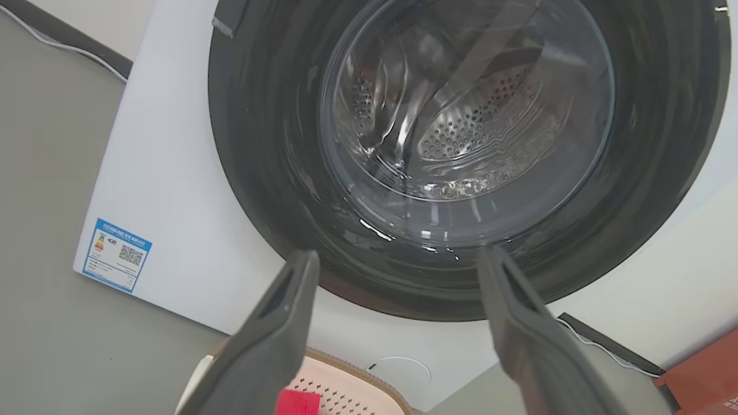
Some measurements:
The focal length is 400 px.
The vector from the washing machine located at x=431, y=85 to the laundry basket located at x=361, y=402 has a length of 428 millimetres.
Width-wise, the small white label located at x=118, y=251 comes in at 67 millimetres.
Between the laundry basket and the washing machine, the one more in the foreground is the washing machine.
